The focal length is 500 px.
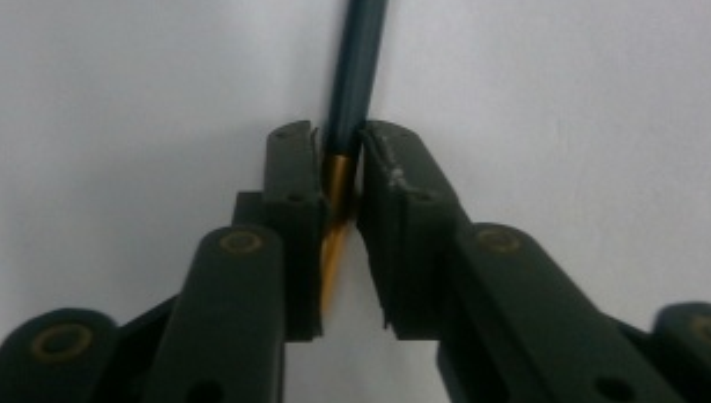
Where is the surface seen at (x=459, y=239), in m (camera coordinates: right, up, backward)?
(0.014, -0.005, -0.072)

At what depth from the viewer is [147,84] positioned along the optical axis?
9.9 centimetres

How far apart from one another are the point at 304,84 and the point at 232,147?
0.065ft

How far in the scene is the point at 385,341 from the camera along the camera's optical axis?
0.364 feet

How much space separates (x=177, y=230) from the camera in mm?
103

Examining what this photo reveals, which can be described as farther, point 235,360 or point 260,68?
point 260,68

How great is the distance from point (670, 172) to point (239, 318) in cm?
10.0

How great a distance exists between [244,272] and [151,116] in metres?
0.055

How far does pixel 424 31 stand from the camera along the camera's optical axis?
4.06 inches

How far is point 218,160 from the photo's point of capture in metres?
0.102

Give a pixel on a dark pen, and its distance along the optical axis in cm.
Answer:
(367, 12), 9.7 cm

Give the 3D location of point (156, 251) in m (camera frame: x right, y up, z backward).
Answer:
(-0.042, -0.011, -0.103)

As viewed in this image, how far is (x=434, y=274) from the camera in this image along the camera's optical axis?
7.6cm

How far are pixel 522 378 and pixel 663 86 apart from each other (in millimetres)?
84

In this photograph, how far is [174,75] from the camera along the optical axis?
0.325ft

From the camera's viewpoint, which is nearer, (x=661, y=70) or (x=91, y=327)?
(x=91, y=327)

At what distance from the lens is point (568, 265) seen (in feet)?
0.370
